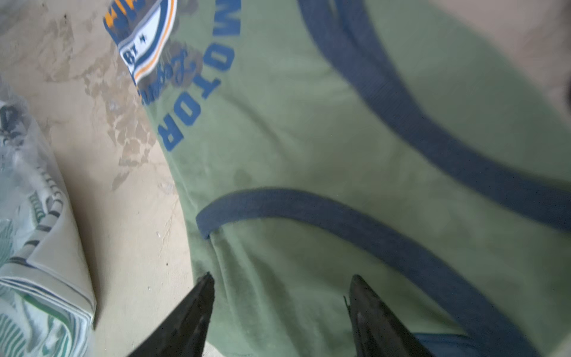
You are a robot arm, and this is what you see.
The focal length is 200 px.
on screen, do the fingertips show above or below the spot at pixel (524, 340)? Above
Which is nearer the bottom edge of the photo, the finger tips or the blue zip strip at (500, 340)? The blue zip strip at (500, 340)
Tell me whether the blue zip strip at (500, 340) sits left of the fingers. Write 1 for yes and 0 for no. 0
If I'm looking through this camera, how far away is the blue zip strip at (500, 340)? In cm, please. ~10.1 cm
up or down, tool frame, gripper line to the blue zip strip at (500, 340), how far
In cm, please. Down: 2.6 cm
